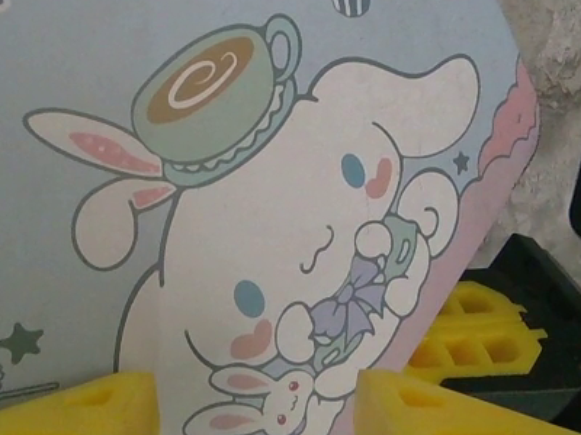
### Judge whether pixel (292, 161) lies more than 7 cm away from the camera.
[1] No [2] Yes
2

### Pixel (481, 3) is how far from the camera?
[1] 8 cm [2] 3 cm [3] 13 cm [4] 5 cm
3

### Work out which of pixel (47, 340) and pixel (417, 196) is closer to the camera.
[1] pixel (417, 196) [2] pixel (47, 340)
2

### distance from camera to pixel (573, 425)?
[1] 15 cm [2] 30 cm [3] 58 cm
1

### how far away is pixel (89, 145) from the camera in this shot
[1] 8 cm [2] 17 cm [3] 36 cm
1

